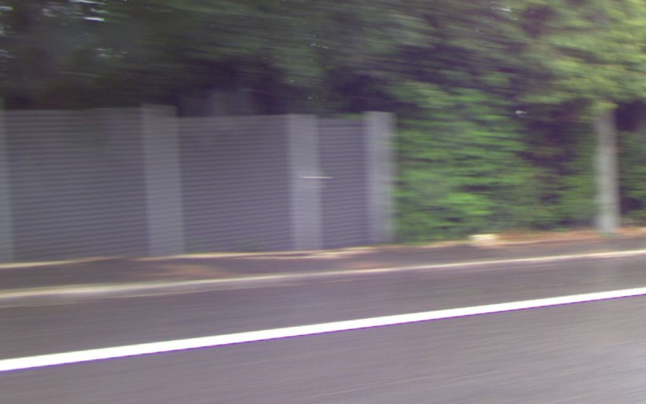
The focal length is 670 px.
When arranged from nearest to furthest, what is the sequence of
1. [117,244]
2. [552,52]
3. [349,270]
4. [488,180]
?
1. [349,270]
2. [117,244]
3. [552,52]
4. [488,180]

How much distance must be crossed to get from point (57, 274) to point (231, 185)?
2.26 meters

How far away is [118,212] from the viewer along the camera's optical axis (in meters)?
8.84

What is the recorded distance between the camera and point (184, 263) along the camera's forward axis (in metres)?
8.02

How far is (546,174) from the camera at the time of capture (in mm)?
11019

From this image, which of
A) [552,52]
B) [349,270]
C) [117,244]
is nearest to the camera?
[349,270]

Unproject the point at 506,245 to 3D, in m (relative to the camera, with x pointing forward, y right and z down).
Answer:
(9.56, 2.68, 0.63)

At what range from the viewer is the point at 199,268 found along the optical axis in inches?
309

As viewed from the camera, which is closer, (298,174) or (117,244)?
(117,244)

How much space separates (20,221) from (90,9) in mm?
2477

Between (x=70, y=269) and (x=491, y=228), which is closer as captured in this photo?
(x=70, y=269)

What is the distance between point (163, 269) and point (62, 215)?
5.35 ft

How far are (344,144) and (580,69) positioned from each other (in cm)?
383

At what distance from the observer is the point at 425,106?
9.88 meters

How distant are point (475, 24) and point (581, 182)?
3382 millimetres

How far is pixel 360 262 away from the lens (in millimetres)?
8388

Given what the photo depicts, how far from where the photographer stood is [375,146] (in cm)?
987

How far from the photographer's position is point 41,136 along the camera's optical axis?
8.48m

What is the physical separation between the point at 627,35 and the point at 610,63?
1.04 m

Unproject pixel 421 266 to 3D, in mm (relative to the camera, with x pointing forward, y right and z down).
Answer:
(8571, 1265, 796)

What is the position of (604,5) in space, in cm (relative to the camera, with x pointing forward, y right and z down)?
(968, 433, -293)

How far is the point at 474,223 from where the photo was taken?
10665 mm

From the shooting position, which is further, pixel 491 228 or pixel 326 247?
pixel 491 228
